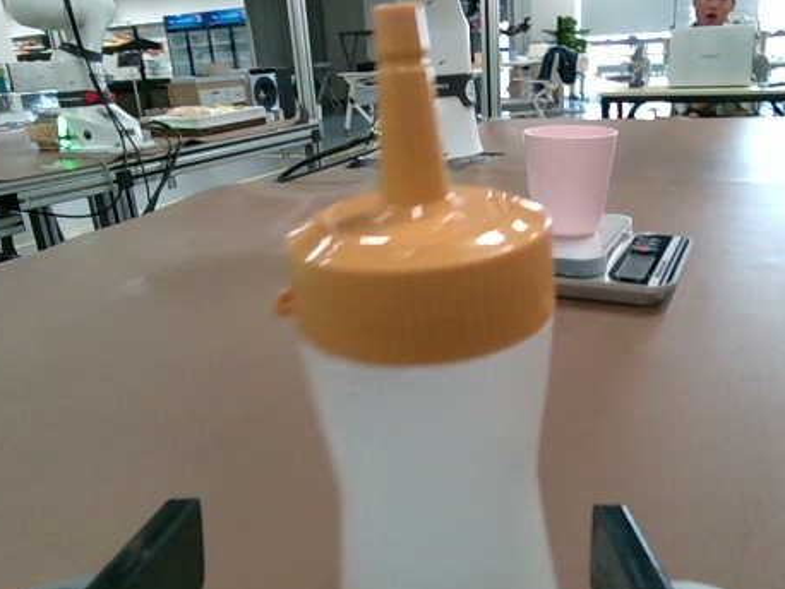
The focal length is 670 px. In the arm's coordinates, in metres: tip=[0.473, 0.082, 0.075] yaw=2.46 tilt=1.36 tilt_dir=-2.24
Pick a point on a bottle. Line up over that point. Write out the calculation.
Bottle: at (425, 427)
Going straight down, the gripper lands: below the picture
Gap right in the picture: about 0.010 m
Gap up in the picture: about -0.032 m, ignoring height (the point only appears above the landing spot because of the viewpoint)
Picture right, in the arm's axes = (cos(yaw), sin(yaw)) = (cos(2.46), sin(2.46)) = (-0.777, 0.630)
Picture up, in the arm's axes = (-sin(yaw), cos(yaw)) = (-0.630, -0.777)
Move = gap right * picture right + gap up * picture up = 0.010 * (-0.777, 0.630) + (-0.032) * (-0.630, -0.777) = (0.012, 0.031) m
Goal = tip + move = (0.473, 0.082) + (0.012, 0.031) = (0.485, 0.113) m
Length of the move = sqrt(0.012^2 + 0.031^2) = 0.033 m
Lined up to begin with (within 0.02 m)? 0.033 >= 0.02, so no
